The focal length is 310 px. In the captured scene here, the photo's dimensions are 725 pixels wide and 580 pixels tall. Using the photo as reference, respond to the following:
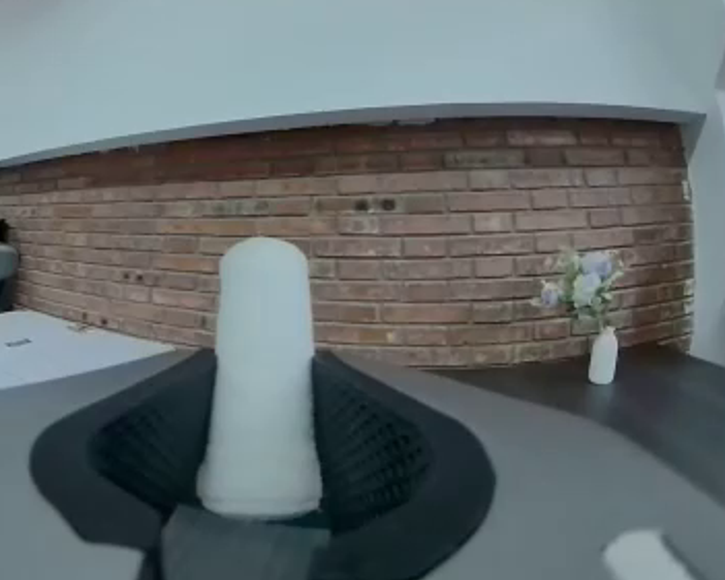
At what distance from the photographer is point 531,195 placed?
816 mm

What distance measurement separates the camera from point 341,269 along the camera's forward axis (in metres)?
0.840

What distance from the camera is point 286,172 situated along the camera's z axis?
0.802 metres

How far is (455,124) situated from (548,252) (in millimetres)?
421

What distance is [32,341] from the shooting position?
2.022ft

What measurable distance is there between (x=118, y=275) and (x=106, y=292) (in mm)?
88

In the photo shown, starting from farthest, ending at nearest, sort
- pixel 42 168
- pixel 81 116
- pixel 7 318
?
1. pixel 42 168
2. pixel 7 318
3. pixel 81 116

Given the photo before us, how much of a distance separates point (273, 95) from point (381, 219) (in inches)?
16.83

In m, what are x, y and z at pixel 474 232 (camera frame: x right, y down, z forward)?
(0.294, -0.139, 0.828)

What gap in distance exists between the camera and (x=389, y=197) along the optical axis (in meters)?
0.816

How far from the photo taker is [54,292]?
85.1 centimetres

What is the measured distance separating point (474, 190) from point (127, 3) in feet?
4.363

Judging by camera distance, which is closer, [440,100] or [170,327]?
[440,100]

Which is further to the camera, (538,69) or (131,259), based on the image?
(131,259)

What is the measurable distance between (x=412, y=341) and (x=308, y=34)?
0.851 meters

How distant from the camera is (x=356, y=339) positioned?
86.4 cm

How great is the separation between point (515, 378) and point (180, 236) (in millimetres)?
990

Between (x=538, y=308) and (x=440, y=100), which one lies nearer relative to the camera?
(x=440, y=100)

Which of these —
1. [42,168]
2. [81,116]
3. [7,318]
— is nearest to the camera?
[81,116]

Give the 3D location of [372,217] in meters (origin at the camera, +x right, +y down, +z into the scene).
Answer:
(0.031, -0.187, 0.823)

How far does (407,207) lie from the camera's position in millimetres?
820

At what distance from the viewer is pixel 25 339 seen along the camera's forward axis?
2.011ft

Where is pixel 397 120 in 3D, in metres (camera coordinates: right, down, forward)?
(0.117, -0.449, 0.785)
